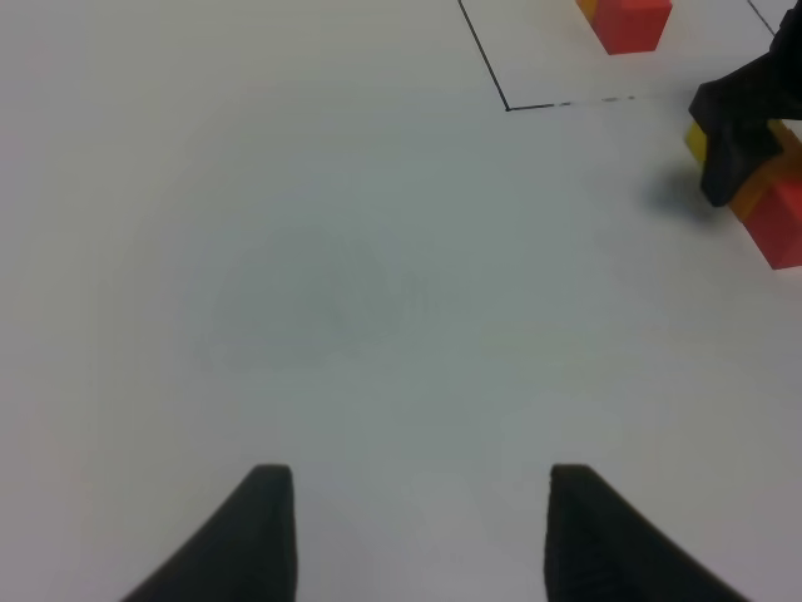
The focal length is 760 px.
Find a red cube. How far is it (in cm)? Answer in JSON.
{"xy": [628, 25], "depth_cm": 57.8}
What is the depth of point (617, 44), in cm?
59.0
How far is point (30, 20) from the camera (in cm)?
56.7
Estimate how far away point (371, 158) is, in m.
0.499
